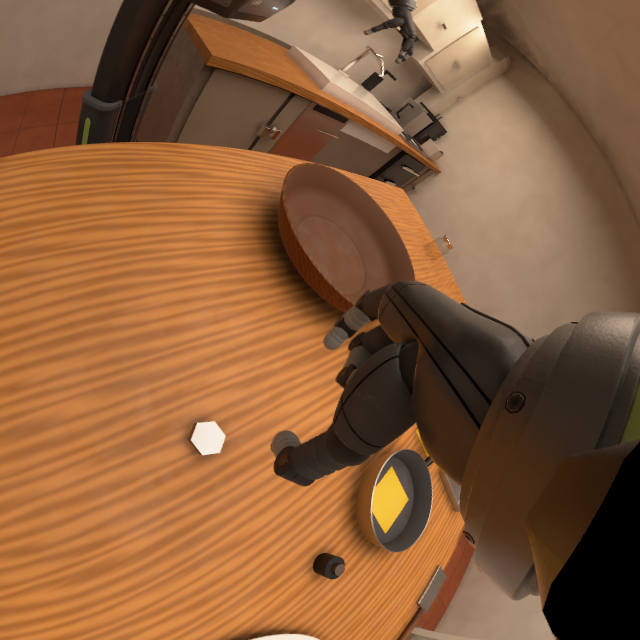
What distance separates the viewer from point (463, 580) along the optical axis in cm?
176.1

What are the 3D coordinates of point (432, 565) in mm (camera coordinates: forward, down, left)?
(441, 588, -269)

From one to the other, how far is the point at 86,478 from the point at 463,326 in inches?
13.66

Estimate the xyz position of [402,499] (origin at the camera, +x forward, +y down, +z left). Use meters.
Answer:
(0.458, 0.358, -0.165)

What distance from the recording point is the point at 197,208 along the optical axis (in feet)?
1.338

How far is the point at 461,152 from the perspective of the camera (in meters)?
2.608

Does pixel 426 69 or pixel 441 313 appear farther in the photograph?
pixel 426 69

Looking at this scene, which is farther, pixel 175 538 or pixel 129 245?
pixel 129 245

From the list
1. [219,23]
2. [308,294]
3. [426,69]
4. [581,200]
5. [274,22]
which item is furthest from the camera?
[581,200]

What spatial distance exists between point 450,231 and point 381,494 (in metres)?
3.308

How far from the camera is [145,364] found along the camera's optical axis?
0.280m

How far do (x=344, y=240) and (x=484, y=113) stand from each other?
3339 millimetres

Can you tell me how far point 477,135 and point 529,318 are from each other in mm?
2266

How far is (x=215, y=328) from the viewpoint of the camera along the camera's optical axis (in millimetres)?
361

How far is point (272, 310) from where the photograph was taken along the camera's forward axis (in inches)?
17.24

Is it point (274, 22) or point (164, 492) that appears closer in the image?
point (164, 492)

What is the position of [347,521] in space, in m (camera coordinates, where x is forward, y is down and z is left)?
(0.369, 0.328, -0.045)

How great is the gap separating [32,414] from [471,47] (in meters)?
3.431

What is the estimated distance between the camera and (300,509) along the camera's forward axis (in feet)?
1.088

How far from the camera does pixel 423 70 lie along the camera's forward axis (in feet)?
5.911

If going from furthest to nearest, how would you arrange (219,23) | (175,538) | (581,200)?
1. (581,200)
2. (219,23)
3. (175,538)

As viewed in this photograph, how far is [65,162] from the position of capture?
25.5cm

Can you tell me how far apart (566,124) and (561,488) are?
12.650ft
